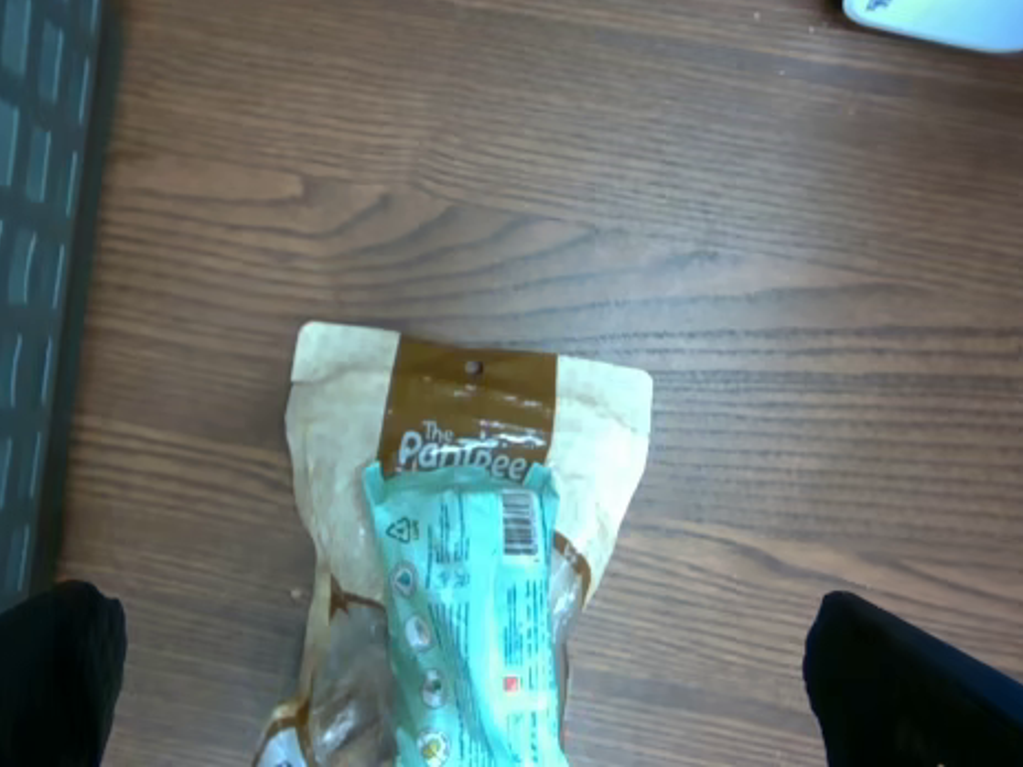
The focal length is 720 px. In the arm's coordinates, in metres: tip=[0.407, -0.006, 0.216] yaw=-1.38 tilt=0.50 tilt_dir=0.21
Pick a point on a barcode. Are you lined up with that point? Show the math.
Barcode: pixel (521, 501)
Spot straight below the gripper: (456, 478)
Offset right in the image ≈ 0.025 m
Offset up in the image ≈ -0.009 m
Image right, in the arm's axes = (cos(yaw), sin(yaw)) = (cos(-1.38), sin(-1.38)) = (0.190, -0.982)
Image up, in the arm's axes = (-sin(yaw), cos(yaw)) = (0.982, 0.190)
Move = offset right × image right + offset up × image up = 0.025 × (0.190, -0.982) + (-0.009) × (0.982, 0.190) = (-0.004, -0.026) m
Goal = tip + move = (0.407, -0.006) + (-0.004, -0.026) = (0.403, -0.032) m
Length of the move = √((-0.004)² + (-0.026)²) = 0.026 m
Lined up (within 0.02 m)? 0.026 ≥ 0.02, so no
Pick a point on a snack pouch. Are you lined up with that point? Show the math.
Snack pouch: pixel (437, 426)
Spot straight below the gripper: (456, 478)
Offset right in the image ≈ -0.008 m
Offset up in the image ≈ 0.020 m
Image right, in the arm's axes = (cos(yaw), sin(yaw)) = (cos(-1.38), sin(-1.38)) = (0.190, -0.982)
Image up, in the arm's axes = (-sin(yaw), cos(yaw)) = (0.982, 0.190)
Move = offset right × image right + offset up × image up = -0.008 × (0.190, -0.982) + 0.020 × (0.982, 0.190) = (0.018, 0.012) m
Goal = tip + move = (0.407, -0.006) + (0.018, 0.012) = (0.425, 0.006) m
Length of the move = √(0.018² + 0.012²) = 0.022 m
Lined up (within 0.02 m)? 0.022 ≥ 0.02, so no
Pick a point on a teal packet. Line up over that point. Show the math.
Teal packet: pixel (461, 521)
Spot straight below the gripper: (456, 478)
Offset right in the image ≈ 0.001 m
Offset up in the image ≈ -0.015 m
Image right, in the arm's axes = (cos(yaw), sin(yaw)) = (cos(-1.38), sin(-1.38)) = (0.190, -0.982)
Image up, in the arm's axes = (-sin(yaw), cos(yaw)) = (0.982, 0.190)
Move = offset right × image right + offset up × image up = 0.001 × (0.190, -0.982) + (-0.015) × (0.982, 0.190) = (-0.015, -0.004) m
Goal = tip + move = (0.407, -0.006) + (-0.015, -0.004) = (0.392, -0.010) m
Length of the move = √((-0.015)² + (-0.004)²) = 0.016 m
Lined up already (within 0.02 m)? 0.016 < 0.02, so yes
